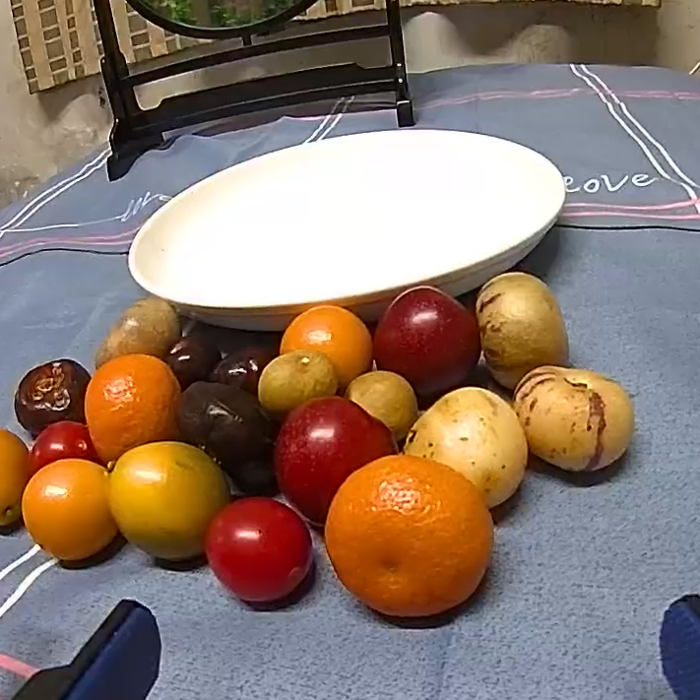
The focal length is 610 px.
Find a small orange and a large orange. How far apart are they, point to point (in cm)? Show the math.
Small orange: pixel (132, 395), depth ≈ 20.4 cm
Large orange: pixel (411, 533), depth ≈ 14.7 cm
Gap in the image plane ≈ 10.8 cm
Depth gap = 20.4 − 14.7 = 5.7 cm
Distance = √(gap in the image plane² + depth gap²) = √(10.8² + 5.7²) = 12.2 cm
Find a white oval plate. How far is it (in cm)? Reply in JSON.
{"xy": [350, 222], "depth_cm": 36.7}
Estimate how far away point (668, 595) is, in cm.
15.6
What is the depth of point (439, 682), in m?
0.145
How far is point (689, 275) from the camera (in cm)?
29.1
